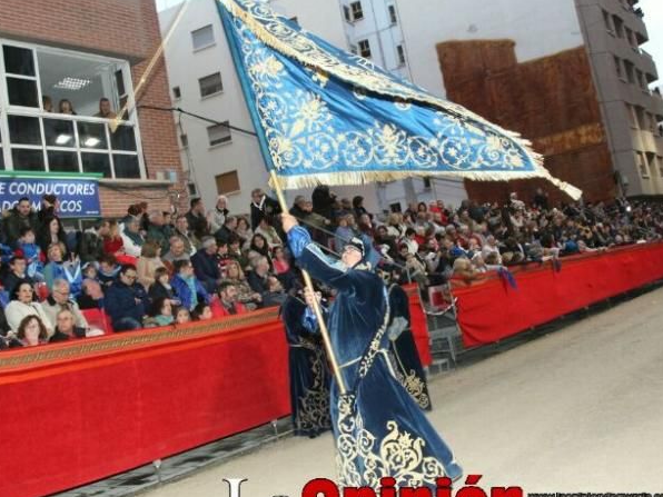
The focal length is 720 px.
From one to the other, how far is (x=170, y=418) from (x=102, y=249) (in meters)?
4.19

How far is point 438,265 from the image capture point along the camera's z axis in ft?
45.2

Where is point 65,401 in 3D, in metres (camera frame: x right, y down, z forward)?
(-2.37, 1.36, 6.49)

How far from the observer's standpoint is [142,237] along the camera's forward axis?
11.9 metres

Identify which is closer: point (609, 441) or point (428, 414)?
point (609, 441)

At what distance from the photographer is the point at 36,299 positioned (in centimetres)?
865

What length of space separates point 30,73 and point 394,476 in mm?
11162

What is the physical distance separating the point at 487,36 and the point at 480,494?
34.0 m

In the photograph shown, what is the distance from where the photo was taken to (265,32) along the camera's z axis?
6.26 meters

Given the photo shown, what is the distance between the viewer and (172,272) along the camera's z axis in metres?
10.4

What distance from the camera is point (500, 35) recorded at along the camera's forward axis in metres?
35.5

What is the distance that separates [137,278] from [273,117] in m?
4.98

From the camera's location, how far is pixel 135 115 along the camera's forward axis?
14.8 metres

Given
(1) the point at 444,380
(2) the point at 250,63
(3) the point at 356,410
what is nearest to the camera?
(3) the point at 356,410

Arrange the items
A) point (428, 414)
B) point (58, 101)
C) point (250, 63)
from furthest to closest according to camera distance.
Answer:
1. point (58, 101)
2. point (428, 414)
3. point (250, 63)

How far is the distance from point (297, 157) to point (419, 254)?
27.3ft

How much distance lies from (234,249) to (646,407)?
23.6 feet

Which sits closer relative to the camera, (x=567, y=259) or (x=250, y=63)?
(x=250, y=63)

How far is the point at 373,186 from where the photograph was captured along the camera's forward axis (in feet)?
113

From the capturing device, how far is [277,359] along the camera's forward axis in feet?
29.5

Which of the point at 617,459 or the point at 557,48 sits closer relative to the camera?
the point at 617,459

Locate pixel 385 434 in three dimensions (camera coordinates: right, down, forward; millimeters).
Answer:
(372, 1279, 5104)

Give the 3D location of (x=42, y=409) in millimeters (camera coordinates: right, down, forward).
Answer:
(-2494, 1387, 6298)
